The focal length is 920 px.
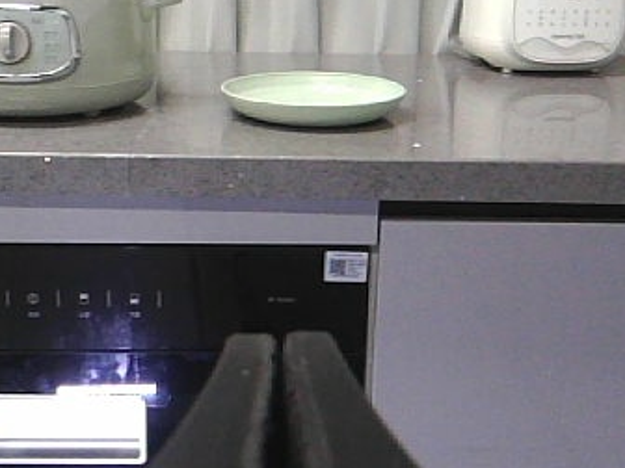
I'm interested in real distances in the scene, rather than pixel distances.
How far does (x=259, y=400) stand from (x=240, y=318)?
0.786 meters

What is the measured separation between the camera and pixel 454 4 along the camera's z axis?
4.547 ft

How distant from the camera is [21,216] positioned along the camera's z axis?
0.830m

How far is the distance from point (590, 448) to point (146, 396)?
43.7cm

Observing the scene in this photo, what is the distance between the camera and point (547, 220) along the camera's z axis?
0.851 m

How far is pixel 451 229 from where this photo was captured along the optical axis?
84.9cm

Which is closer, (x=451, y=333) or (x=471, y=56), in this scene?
(x=451, y=333)

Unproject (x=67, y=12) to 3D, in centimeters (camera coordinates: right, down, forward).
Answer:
(-23.4, -21.3, 86.5)

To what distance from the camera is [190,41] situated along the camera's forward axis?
4.608 ft

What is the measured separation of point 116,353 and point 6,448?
0.493 ft

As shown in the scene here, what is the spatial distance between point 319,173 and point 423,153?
100 millimetres

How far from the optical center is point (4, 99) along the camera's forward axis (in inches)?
34.41

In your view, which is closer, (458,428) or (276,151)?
(276,151)

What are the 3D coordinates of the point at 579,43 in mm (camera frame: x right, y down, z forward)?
(350, -251, 1212)

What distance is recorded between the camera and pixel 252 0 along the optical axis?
139.4cm

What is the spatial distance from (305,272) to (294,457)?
2.524 ft

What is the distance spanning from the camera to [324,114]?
892 mm

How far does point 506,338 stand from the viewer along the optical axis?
2.922 ft

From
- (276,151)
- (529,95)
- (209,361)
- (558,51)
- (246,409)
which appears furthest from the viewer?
(558,51)

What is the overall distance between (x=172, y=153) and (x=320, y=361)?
72.3 centimetres

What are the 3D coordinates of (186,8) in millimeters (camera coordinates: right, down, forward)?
(-192, -347, 1388)

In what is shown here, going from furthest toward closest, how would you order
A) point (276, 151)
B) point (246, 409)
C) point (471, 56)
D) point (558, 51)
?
point (471, 56) → point (558, 51) → point (276, 151) → point (246, 409)

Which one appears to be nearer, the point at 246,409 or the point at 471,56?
the point at 246,409
